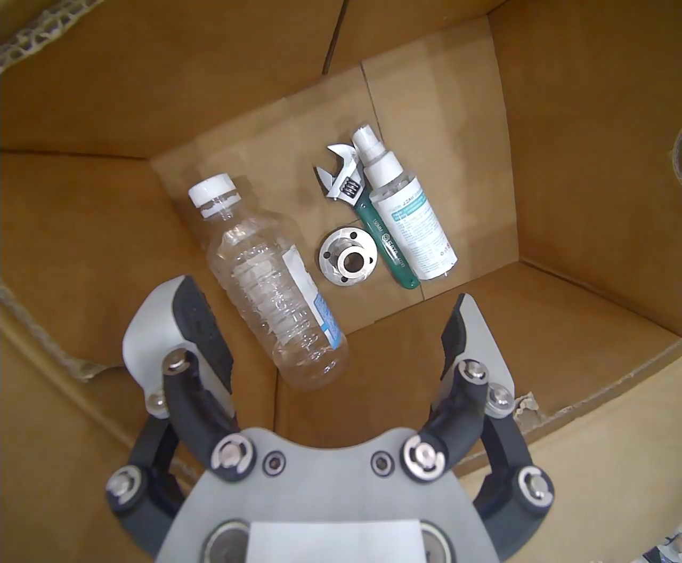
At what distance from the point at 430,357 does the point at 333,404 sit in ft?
0.292

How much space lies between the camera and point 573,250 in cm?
20.0

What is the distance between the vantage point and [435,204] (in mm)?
231

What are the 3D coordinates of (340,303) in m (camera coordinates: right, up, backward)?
(0.009, -0.018, -0.255)

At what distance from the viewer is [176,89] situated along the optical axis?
121 mm

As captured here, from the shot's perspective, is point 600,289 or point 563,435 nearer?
point 563,435

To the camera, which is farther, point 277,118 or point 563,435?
point 277,118

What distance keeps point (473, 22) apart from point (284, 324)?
0.276 meters

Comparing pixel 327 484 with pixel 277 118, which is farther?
pixel 277 118

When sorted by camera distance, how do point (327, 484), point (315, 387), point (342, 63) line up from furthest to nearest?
point (315, 387) → point (342, 63) → point (327, 484)

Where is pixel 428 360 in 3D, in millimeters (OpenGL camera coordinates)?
(80, -62, -207)

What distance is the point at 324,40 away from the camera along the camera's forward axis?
131 mm

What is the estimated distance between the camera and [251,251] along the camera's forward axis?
0.574 feet

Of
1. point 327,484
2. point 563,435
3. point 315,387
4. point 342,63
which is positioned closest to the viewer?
point 327,484

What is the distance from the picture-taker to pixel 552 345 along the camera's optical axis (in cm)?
17.2

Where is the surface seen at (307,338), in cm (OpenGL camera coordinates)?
(-1.9, -4.1, -19.8)

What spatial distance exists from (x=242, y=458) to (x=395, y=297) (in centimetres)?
22.7

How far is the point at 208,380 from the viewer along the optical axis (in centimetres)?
7.9

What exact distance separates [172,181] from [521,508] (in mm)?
261

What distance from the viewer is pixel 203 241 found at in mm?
220

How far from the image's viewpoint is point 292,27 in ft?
0.361

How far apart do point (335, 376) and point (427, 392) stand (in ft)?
0.247

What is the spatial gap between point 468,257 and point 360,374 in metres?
0.160
